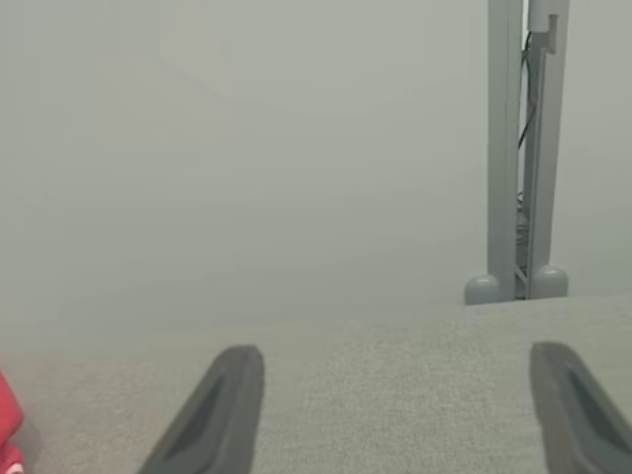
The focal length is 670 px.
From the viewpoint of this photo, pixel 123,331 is 78.5 cm away.
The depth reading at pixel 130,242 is 74.0 cm.
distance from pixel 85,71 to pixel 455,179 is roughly 36.0 cm
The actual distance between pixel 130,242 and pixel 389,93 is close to 31.2 cm.
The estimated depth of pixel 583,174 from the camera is 67.3 cm.
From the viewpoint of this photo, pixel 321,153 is 67.8 cm away.
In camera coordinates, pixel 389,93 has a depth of 64.7 cm.
